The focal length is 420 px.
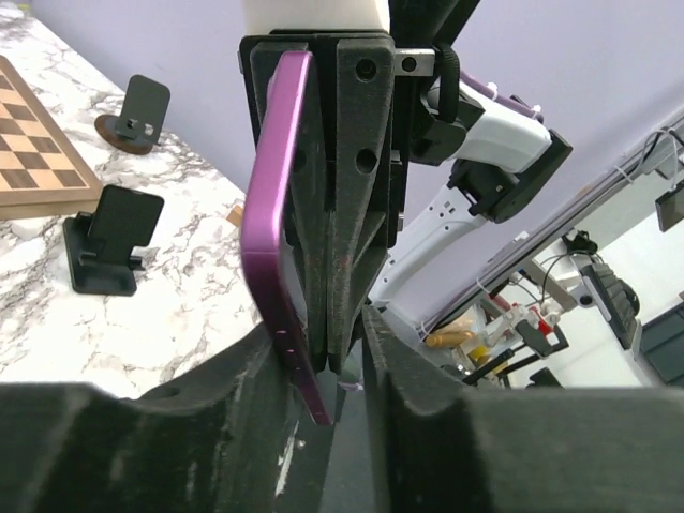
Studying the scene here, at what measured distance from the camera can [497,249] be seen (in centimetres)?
87.5

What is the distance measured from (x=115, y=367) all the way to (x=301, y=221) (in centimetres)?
39.0

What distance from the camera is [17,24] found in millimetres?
734

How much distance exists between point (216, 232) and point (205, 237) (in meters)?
0.028

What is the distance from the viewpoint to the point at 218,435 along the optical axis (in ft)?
0.210

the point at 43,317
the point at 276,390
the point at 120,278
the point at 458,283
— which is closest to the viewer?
the point at 276,390

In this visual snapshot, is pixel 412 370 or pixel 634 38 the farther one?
pixel 634 38

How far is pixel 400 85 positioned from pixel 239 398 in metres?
0.153

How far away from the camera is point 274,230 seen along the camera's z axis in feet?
0.256

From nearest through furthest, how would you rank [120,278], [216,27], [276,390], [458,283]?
[276,390], [120,278], [216,27], [458,283]

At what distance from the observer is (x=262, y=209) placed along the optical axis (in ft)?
0.260

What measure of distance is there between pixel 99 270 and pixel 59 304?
0.201 ft

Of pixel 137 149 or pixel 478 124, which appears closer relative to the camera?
pixel 478 124

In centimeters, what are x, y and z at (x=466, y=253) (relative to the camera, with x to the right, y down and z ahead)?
(26.6, -0.7, 89.1)

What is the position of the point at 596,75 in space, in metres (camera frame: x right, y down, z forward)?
(0.437, -0.311, 0.713)

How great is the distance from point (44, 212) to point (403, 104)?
49.8 cm

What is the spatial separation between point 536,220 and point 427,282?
25.8 centimetres

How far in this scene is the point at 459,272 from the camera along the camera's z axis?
91.4cm

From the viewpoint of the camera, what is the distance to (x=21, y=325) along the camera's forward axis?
41.0 centimetres

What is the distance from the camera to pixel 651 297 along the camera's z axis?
2.239 meters

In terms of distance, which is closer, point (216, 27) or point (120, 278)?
point (120, 278)

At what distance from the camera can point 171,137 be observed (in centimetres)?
81.9

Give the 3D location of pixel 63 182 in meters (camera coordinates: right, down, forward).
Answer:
(-0.353, -0.094, 0.531)
